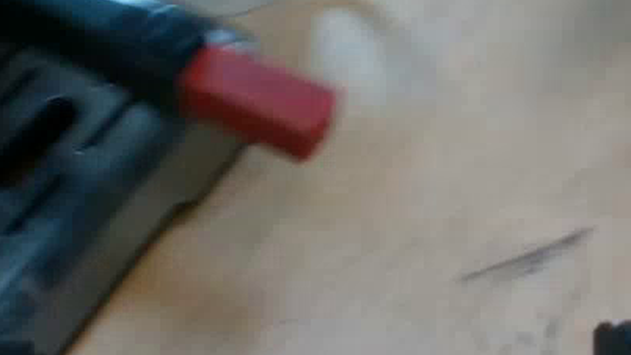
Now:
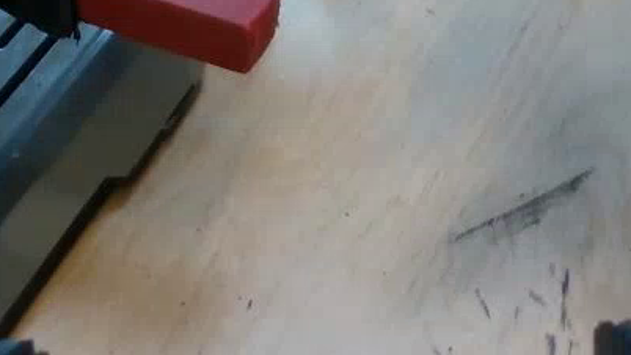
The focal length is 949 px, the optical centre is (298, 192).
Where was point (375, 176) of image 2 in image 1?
[403, 217]
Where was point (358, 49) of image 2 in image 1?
[401, 98]
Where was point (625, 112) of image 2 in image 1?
[628, 179]
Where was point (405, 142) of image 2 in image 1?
[432, 188]
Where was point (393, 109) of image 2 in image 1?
[425, 157]
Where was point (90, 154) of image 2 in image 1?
[165, 185]
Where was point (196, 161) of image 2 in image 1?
[252, 188]
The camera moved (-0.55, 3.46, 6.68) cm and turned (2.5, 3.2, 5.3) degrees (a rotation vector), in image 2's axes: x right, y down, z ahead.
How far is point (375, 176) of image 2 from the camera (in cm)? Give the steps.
In image 1: (403, 217)
Lens distortion: small
With the camera's turn undone = (403, 217) rotated by (-2.5, -3.2, -5.3) degrees = (354, 251)
Disparity in y = 251 − 176 = 75 px
Pixels from centre = 251 − 192 = 59 px
Depth = (focal length × move down − pixels from centre × move ahead) / disparity = (949 × 3.46 − 59 × 6.68) / 75 = (3283.54 − 394.12) / 75 = 2889.42 / 75 = 38.5 cm
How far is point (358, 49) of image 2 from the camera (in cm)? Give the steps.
In image 1: (401, 98)
Lens distortion: small
With the camera's turn undone = (401, 98) rotated by (-2.5, -3.2, -5.3) degrees = (340, 133)
Disparity in y = 133 − 49 = 84 px
Pixels from centre = 133 − 192 = -59 px
Depth = (focal length × move down − pixels from centre × move ahead) / disparity = (949 × 3.46 − (-59) × 6.68) / 84 = (3283.54 − (-394.12)) / 84 = 3677.66 / 84 = 43.8 cm
